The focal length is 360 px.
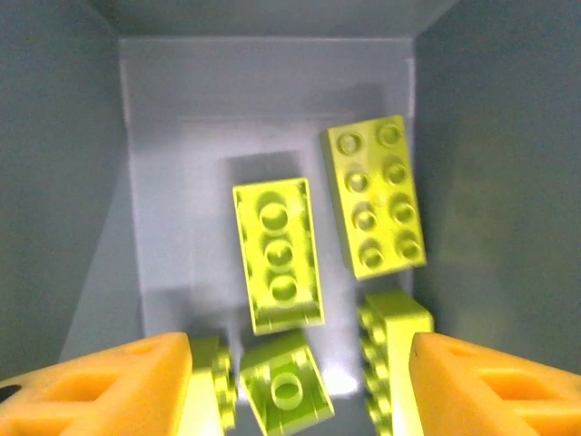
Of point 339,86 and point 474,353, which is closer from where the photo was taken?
point 474,353

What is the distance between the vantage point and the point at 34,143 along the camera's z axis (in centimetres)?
9.0

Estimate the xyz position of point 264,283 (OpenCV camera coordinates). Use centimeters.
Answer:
(-1.3, 2.9, 15.7)

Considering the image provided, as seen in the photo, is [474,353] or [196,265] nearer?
[474,353]

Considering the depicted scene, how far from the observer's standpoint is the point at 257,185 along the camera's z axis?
5.73 inches

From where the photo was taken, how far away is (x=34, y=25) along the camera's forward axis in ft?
0.30

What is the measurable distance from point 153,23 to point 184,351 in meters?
0.12

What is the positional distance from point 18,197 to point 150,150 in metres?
0.07

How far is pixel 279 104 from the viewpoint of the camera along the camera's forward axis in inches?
6.20

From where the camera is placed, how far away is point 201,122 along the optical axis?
15.5cm

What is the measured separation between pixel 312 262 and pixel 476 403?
0.10 m

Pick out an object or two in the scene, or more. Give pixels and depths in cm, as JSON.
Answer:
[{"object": "dark grey bin", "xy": [163, 136], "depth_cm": 15.4}]

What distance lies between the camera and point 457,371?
68mm

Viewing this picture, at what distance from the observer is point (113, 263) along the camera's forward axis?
0.437 ft

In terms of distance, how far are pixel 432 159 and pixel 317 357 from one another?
0.11 meters

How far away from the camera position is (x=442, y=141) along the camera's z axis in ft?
0.47

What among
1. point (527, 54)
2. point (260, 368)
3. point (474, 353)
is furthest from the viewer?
point (260, 368)

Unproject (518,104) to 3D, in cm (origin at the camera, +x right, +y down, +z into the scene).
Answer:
(6.4, -3.3, 10.0)
